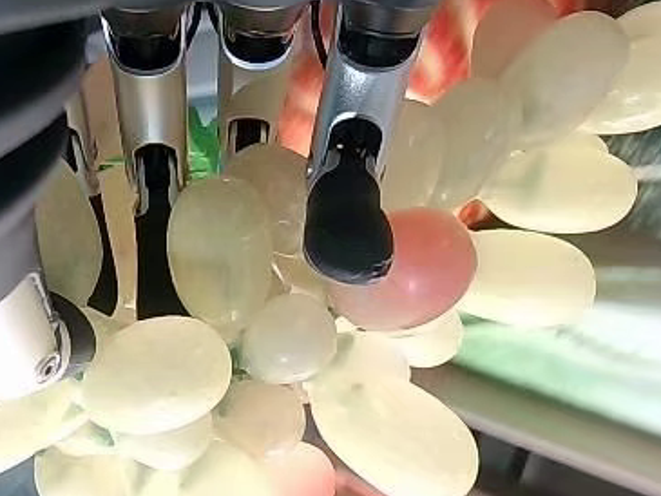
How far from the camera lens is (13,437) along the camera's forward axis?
0.340ft

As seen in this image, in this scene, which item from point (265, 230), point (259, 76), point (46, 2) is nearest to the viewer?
point (46, 2)

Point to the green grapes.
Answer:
[254, 388]

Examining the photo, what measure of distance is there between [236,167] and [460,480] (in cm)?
9.2

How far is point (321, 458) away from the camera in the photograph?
13.8cm

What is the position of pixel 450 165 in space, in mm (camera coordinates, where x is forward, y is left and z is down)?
(158, -28, -20)

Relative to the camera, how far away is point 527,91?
165mm

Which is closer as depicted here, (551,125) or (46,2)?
(46,2)

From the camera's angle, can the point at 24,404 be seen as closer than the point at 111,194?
Yes

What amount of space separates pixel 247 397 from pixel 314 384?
16 millimetres

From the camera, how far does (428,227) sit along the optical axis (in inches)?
5.51

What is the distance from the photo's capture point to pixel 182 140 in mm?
144

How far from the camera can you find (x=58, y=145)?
6.2 cm

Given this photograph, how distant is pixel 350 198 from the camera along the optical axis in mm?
118

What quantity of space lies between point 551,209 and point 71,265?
0.120m

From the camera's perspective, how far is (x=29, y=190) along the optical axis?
57 mm

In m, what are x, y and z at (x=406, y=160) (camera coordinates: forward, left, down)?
(0.154, -0.018, -0.021)

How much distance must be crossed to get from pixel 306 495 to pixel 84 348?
0.246ft
